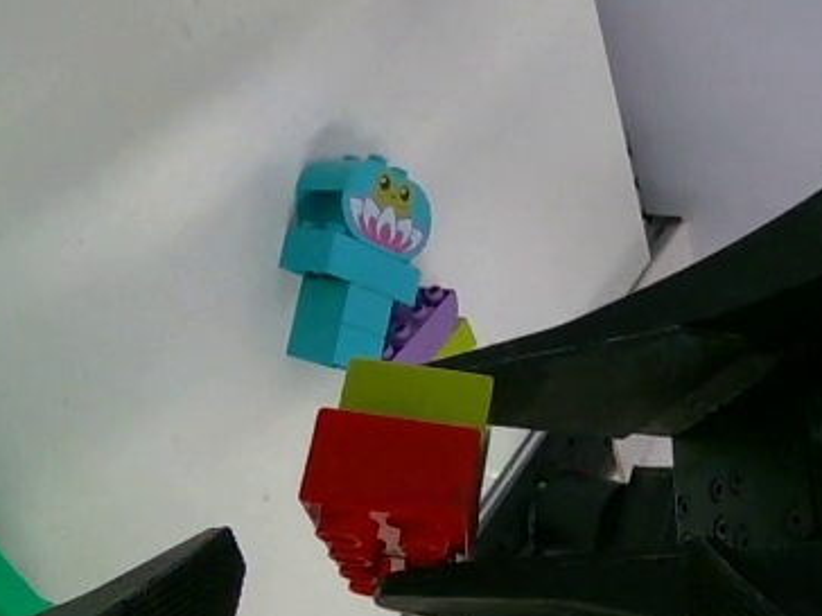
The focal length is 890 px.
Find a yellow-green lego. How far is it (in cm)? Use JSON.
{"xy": [421, 393], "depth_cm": 18.7}
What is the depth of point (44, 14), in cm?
30.5
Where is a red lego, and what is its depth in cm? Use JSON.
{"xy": [391, 484], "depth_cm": 16.6}
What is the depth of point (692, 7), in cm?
60.5
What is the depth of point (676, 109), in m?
0.670
